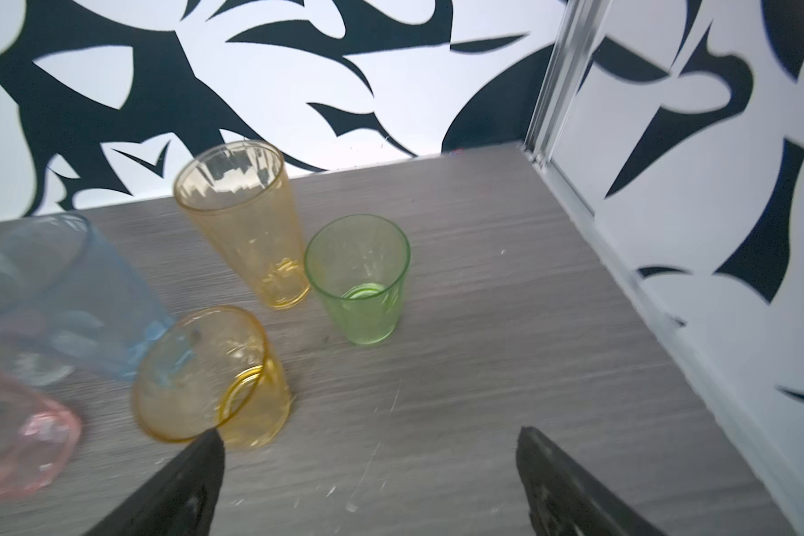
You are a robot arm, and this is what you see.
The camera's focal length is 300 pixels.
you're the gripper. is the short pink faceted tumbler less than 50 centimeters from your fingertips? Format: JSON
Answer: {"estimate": true}
